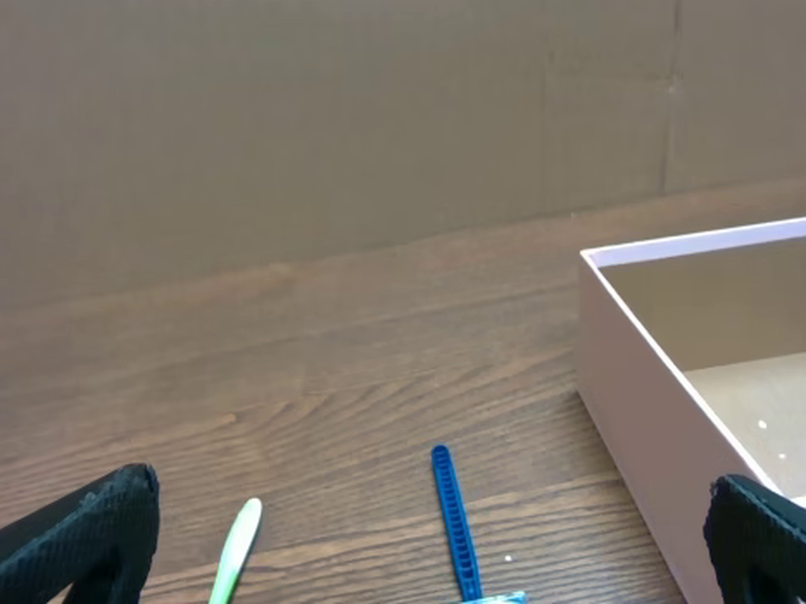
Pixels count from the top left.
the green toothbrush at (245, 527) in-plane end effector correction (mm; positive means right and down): -102, 171
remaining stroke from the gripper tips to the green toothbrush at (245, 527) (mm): 143
